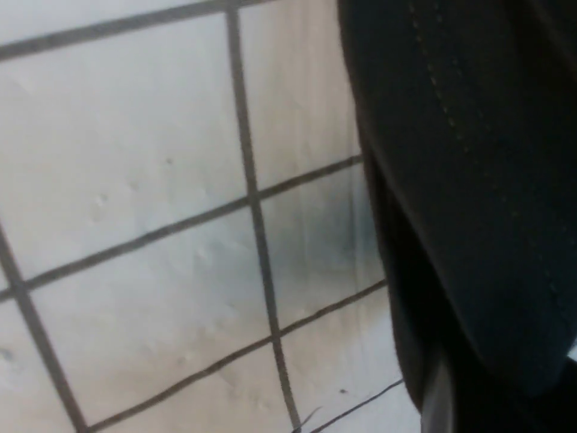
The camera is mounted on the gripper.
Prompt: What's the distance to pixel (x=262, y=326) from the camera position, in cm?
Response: 13.1 cm

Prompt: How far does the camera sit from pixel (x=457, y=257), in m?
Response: 0.093 m

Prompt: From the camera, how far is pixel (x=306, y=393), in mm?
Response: 150 mm

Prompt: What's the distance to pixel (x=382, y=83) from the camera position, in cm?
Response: 10.0 cm

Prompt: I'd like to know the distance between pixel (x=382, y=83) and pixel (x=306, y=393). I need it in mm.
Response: 89 mm

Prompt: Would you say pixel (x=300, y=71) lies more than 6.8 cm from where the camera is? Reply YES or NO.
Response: YES

